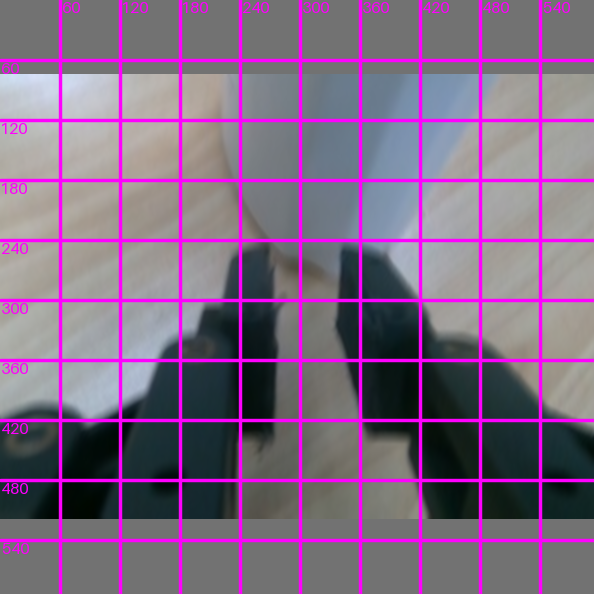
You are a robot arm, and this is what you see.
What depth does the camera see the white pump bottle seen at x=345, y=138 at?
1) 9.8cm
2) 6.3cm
1
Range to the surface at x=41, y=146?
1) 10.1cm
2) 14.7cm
2
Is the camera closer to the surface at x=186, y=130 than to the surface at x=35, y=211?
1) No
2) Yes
1
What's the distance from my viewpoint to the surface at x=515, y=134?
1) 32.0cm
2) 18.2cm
2
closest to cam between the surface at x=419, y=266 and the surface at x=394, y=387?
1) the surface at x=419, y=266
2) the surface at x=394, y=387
2
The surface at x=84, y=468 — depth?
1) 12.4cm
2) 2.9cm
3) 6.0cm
3
